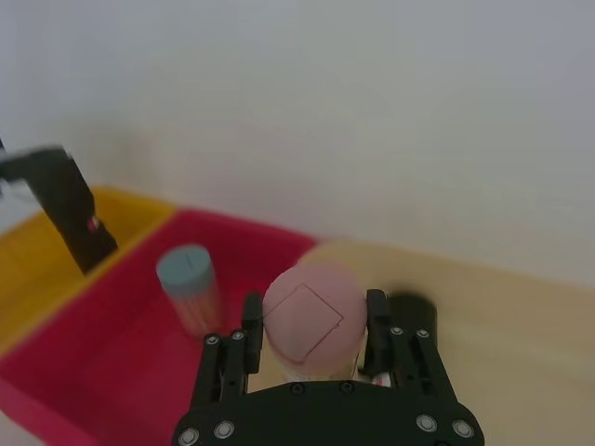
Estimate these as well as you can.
Operator: how about the pink-lidded jar @ [309, 311], is it farther than 0.3 meters from the camera
Reply YES or NO.
Robot: NO
Operator: is the spot at [155, 400] further away than 0.3 meters from cam
Reply YES or NO.
Robot: YES
Operator: What is the Euclidean distance between the spot at [200, 399] and the pink-lidded jar @ [309, 311], in metres? Round it.
Robot: 0.06
Operator: Next, the distance between the spot at [248, 345] and the spot at [84, 370]. I need it in metres. Round it.
Robot: 0.33
Operator: Which is closer to where the photo was taken from, the spot at [248, 345] or the spot at [200, 399]?
Robot: spot at [200, 399]
Operator: Tell me if the spot at [84, 370] is nearer to the camera than 0.17 meters. Reply YES or NO.
Robot: NO
Operator: How much distance separates the camera from the spot at [290, 330], in metres? Round it.
Robot: 0.16
